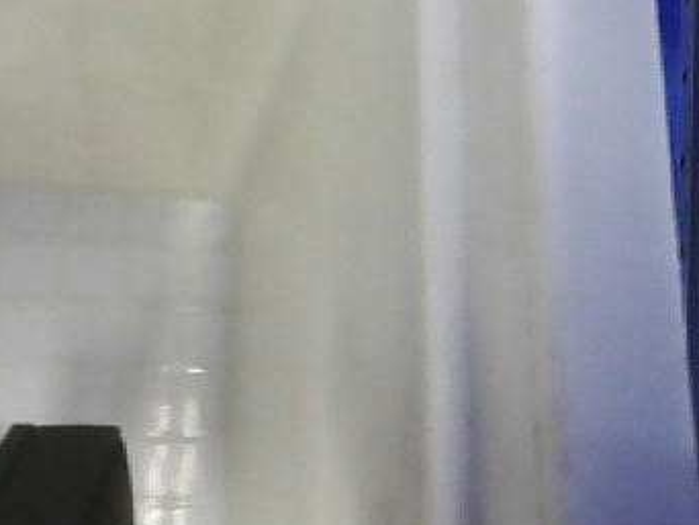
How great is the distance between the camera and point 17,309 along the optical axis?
317 millimetres

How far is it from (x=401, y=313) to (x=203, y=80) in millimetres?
123

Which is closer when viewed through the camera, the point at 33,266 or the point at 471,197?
the point at 471,197

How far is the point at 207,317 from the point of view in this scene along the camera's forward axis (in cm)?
32.2

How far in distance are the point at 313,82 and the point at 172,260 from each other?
0.12 metres

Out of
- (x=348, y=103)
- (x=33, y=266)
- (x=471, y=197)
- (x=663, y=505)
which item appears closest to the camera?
(x=663, y=505)

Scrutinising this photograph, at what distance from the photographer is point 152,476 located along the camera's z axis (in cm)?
31.2

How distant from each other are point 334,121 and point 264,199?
0.228ft

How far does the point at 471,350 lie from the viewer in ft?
0.42

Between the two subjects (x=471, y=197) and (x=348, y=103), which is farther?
(x=348, y=103)

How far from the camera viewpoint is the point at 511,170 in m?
0.13

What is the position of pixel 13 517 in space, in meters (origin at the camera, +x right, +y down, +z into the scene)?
(-0.031, 0.024, 0.097)

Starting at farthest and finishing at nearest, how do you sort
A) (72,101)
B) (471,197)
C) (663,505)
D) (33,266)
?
1. (33,266)
2. (72,101)
3. (471,197)
4. (663,505)

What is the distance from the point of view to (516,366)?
0.12m

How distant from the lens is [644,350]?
0.373 feet

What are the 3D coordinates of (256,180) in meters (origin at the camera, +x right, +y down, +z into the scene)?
(-0.026, -0.023, 0.282)

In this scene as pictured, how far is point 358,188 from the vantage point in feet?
0.64

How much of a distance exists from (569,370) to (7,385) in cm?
23.7

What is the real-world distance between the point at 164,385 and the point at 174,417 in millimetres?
11

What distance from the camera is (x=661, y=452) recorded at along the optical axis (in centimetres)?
10.7

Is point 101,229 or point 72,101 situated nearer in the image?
point 72,101

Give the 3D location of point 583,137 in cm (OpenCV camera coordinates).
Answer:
(2.8, -1.5, 12.1)

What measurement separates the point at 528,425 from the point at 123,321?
224 millimetres
